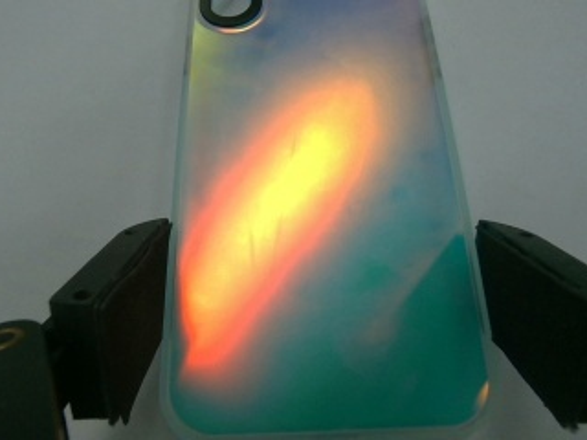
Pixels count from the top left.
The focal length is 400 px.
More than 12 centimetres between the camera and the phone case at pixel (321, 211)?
no
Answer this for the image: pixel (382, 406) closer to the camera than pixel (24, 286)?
yes
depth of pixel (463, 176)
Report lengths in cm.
12.1 centimetres or so.
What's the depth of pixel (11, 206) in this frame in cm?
Looks like 11.1 centimetres.
